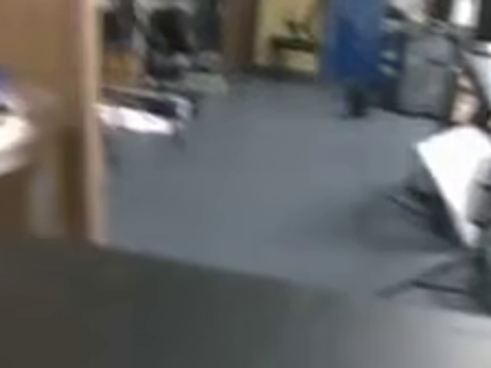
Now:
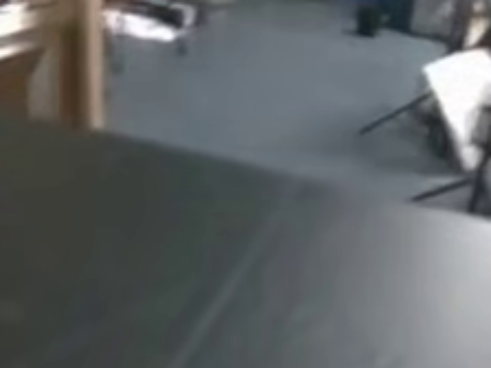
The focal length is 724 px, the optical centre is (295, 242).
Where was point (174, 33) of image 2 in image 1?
[170, 125]
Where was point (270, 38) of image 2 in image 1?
[263, 124]
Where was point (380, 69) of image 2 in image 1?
[372, 148]
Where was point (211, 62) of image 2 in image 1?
[207, 152]
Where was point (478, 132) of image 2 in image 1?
[476, 210]
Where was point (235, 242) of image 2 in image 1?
[246, 363]
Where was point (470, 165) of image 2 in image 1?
[470, 241]
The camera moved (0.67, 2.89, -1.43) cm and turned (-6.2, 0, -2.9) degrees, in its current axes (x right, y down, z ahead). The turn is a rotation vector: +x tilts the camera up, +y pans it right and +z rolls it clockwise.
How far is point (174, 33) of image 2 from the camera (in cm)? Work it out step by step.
Match in image 1: (170, 125)
Lens distortion: small
With the camera's turn undone = (170, 125) rotated by (6.2, 0, 2.9) degrees = (175, 36)
Disparity in y = 36 - 33 = 3 px, too small to triangulate
Estimated depth ≈ 459.1 cm
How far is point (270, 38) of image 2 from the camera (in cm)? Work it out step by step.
Match in image 1: (263, 124)
Lens distortion: small
With the camera's turn undone = (263, 124) rotated by (6.2, 0, 2.9) degrees = (270, 40)
Disparity in y = 40 - 38 = 2 px, too small to triangulate
Estimated depth ≈ 515.9 cm
